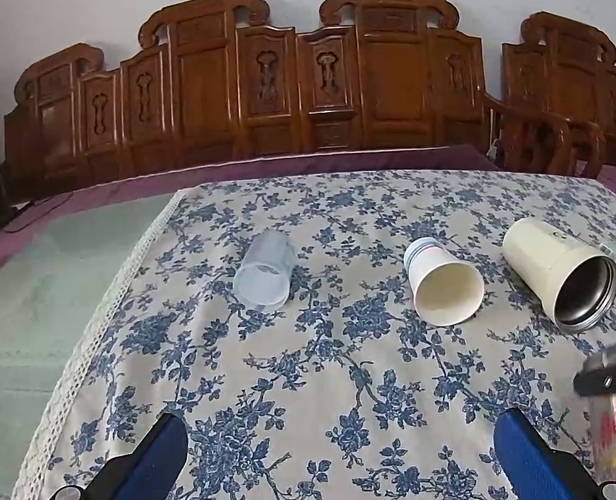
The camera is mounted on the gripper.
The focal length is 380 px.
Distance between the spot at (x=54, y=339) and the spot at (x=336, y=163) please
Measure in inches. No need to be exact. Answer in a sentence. The real-world distance between the spot at (x=54, y=339) and the spot at (x=336, y=163) is approximately 39 inches.
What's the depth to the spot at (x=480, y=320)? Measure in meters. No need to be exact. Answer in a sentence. The distance from the camera to the spot at (x=480, y=320) is 0.36 meters.
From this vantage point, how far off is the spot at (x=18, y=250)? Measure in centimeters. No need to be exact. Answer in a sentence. From where the picture was taken, the spot at (x=18, y=250) is about 68 centimeters away.
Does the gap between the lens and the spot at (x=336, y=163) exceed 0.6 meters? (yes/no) Yes
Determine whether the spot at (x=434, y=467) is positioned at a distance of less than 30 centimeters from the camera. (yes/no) Yes
